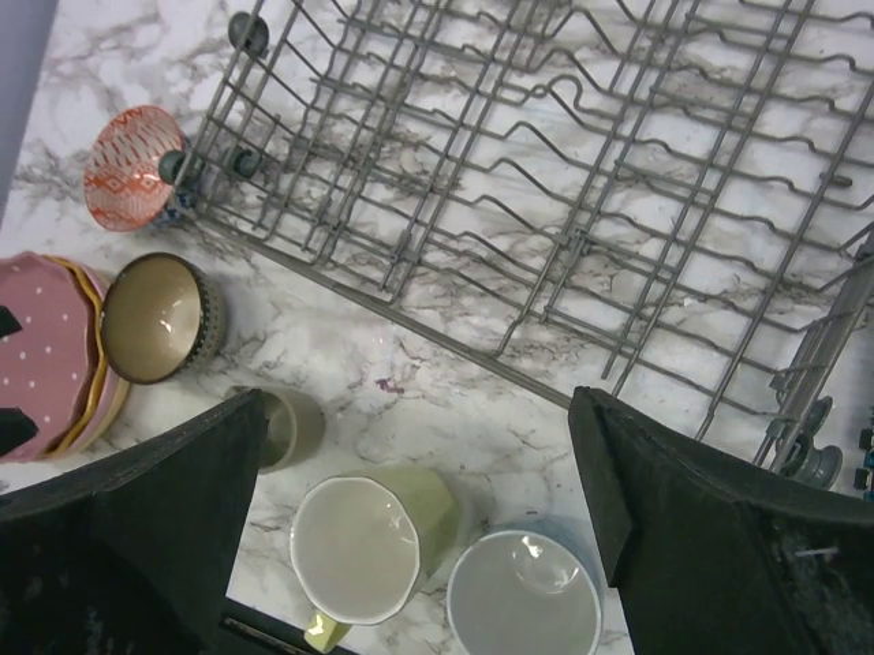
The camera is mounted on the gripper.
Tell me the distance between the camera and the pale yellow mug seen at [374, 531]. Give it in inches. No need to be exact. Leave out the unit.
13
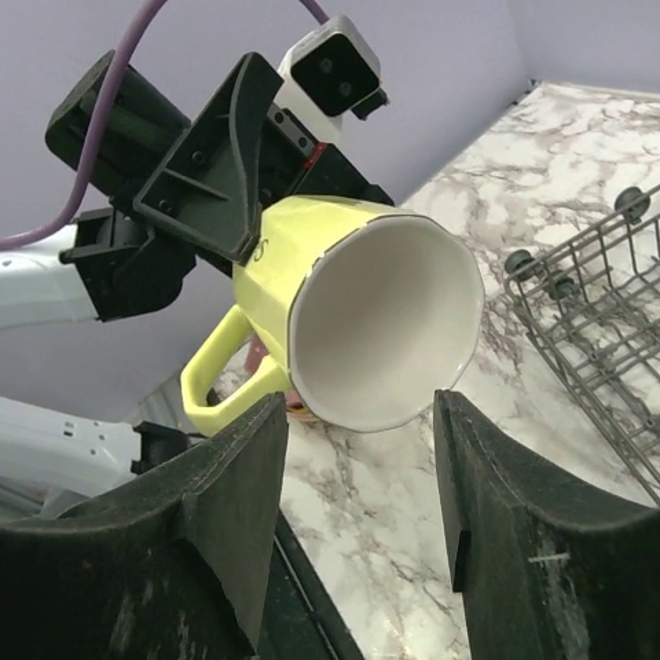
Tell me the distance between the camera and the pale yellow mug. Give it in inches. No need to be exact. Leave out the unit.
8
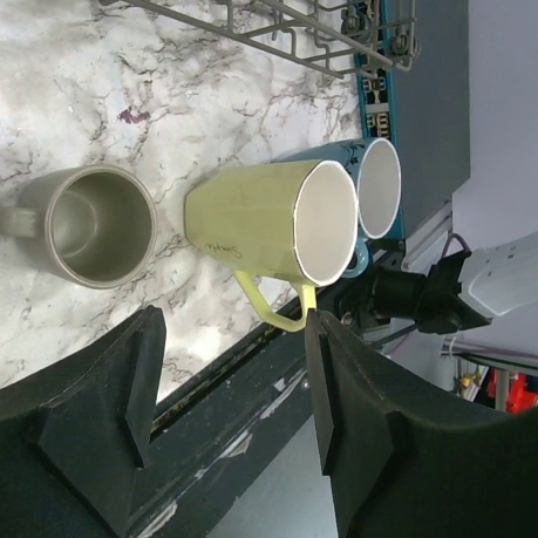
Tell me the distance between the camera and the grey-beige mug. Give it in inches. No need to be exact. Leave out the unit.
11
